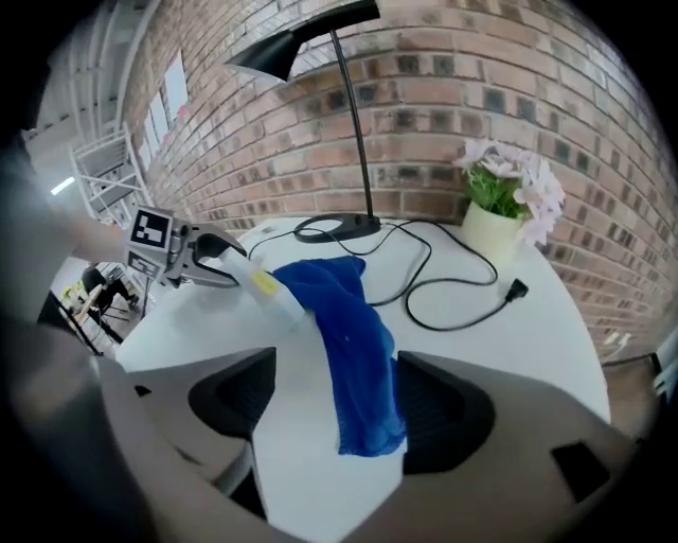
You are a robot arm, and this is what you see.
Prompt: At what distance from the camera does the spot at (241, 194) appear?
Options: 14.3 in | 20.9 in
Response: 20.9 in

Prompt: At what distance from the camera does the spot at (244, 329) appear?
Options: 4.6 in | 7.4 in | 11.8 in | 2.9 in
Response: 7.4 in

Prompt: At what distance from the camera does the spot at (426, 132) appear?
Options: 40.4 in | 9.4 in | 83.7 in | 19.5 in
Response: 9.4 in

